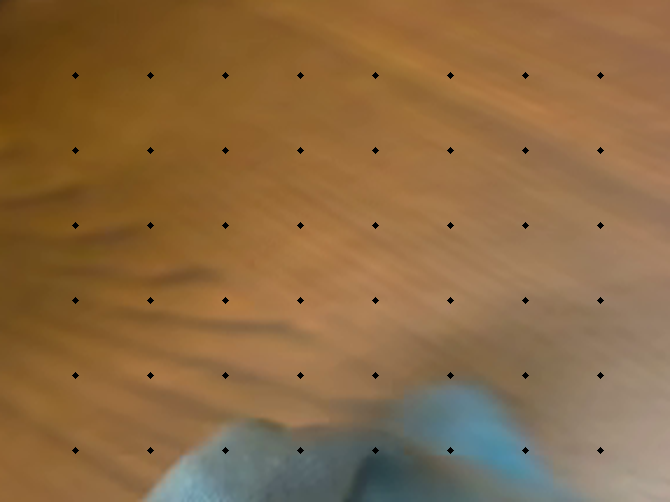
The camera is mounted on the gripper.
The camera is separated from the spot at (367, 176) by 24.9 cm.
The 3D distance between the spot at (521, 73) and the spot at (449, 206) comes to 5.0 cm.
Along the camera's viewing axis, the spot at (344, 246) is 24.3 cm out.
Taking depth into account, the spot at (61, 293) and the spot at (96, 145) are 5.6 cm apart.
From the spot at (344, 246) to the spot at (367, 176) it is 2.5 cm.
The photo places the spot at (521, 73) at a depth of 25.0 cm.
